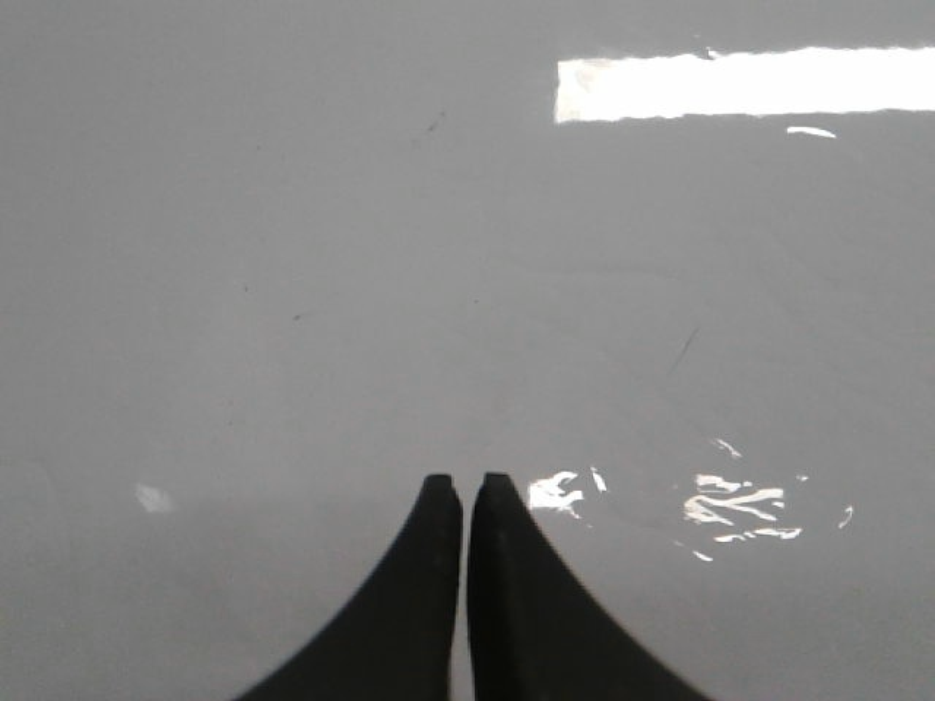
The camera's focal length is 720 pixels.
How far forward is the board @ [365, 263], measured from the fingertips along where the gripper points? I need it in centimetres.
10.5
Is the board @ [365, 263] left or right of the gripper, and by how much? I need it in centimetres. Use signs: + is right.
-2.8
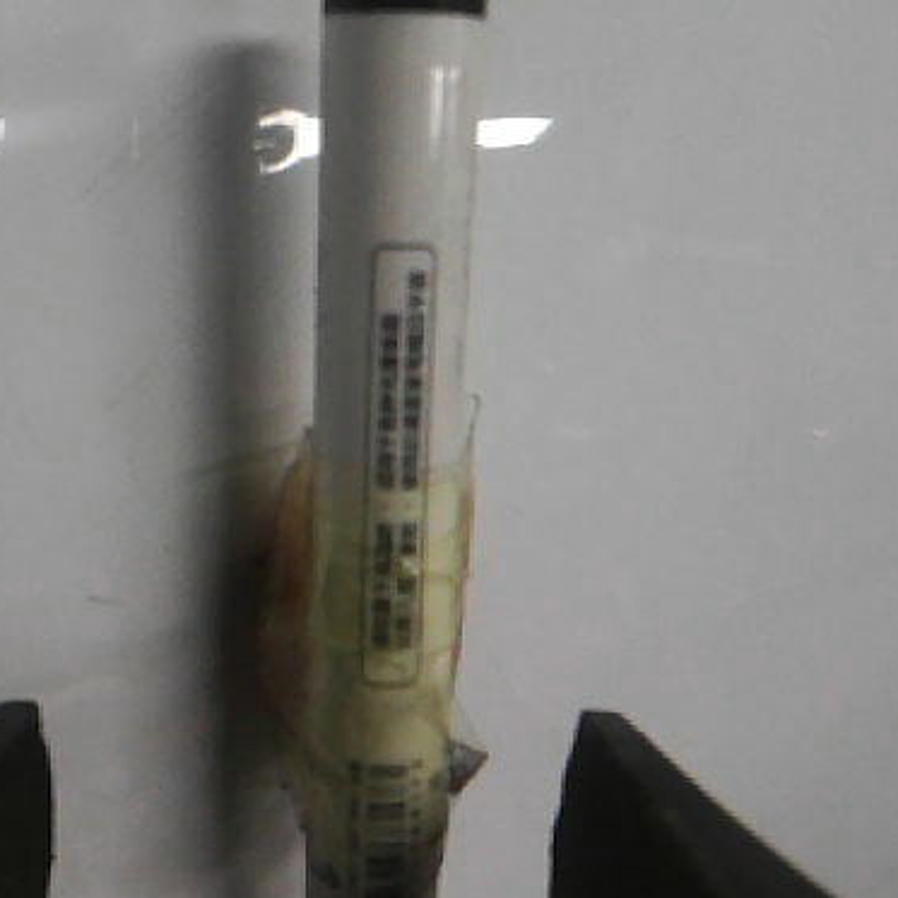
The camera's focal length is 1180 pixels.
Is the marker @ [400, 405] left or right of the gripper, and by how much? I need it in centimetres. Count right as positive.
+0.8
